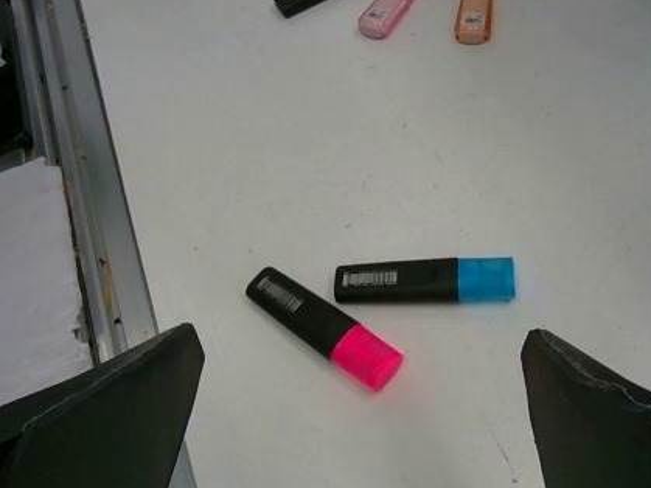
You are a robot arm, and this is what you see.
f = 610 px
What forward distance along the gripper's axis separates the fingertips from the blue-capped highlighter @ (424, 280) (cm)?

13.8

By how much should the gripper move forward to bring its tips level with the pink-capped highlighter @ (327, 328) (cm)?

11.2

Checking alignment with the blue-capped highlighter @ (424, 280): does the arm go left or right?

right

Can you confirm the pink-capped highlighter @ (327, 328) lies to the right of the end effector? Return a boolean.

false

